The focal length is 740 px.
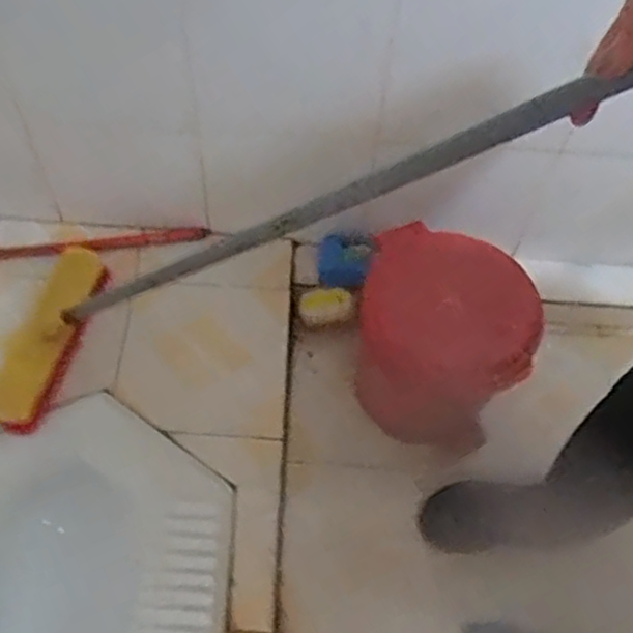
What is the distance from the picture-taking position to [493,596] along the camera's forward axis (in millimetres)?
1074

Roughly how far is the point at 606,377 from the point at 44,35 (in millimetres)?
918

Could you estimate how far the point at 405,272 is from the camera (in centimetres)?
102.8

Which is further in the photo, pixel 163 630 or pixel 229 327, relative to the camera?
pixel 229 327

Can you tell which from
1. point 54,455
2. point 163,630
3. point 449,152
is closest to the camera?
point 449,152

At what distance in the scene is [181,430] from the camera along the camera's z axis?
105.9 cm

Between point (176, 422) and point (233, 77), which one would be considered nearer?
point (233, 77)

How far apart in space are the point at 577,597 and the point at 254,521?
46.7 cm

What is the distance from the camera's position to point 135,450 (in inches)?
41.33

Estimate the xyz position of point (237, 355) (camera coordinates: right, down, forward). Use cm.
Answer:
(-12.0, 5.9, 110.7)

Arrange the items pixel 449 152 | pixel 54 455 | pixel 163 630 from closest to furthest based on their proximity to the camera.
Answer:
pixel 449 152, pixel 163 630, pixel 54 455

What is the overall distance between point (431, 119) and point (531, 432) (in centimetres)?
48.5

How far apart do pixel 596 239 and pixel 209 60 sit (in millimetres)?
644

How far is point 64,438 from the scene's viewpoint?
3.432 feet

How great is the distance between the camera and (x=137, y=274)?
1159 mm

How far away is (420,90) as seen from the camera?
41.08 inches

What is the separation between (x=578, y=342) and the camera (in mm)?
1205

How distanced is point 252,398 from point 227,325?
0.115 m

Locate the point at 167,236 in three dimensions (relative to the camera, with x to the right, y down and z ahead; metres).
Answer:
(-0.254, -0.136, 1.224)

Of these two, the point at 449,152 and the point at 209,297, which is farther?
the point at 209,297

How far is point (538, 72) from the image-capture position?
105.6 cm

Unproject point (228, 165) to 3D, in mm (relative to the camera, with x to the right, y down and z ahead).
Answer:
(-133, -228, 1089)

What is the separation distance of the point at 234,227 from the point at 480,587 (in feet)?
2.124
